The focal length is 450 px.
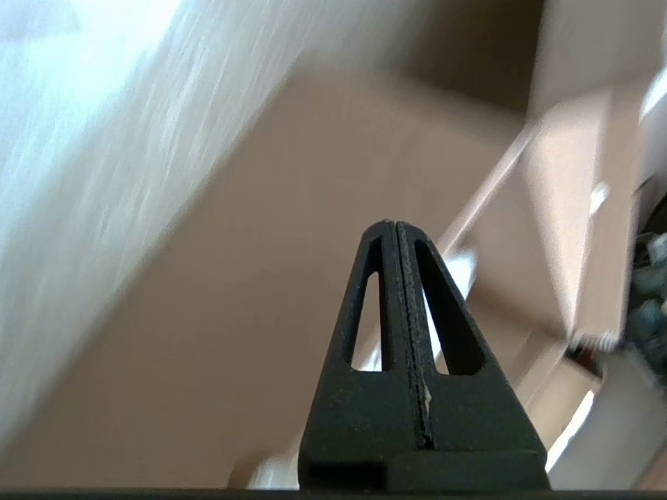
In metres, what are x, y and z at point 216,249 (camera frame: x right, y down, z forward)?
(-0.056, 0.000, 0.220)

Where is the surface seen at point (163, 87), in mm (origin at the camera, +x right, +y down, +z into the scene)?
(-75, -72, 202)

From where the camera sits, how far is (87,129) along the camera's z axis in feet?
0.616

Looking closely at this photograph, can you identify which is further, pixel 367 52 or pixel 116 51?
pixel 367 52

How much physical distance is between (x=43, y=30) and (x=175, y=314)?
12.2 cm

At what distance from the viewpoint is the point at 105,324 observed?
0.223m

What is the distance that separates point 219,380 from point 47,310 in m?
0.085

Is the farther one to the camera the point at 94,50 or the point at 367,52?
the point at 367,52

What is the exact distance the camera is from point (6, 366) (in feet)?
0.665

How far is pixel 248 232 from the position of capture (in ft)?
0.715

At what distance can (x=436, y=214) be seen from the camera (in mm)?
188

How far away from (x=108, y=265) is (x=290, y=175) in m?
0.097

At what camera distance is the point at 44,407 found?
219 millimetres

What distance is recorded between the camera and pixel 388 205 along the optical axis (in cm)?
19.7

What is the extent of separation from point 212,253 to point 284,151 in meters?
0.062

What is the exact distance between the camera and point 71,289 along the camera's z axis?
21.0cm

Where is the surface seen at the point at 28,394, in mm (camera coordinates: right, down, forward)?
(-143, 68, 215)

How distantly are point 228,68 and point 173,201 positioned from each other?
0.070 m

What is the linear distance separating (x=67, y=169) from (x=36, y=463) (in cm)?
13.6

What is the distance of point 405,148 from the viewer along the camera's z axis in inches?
8.10
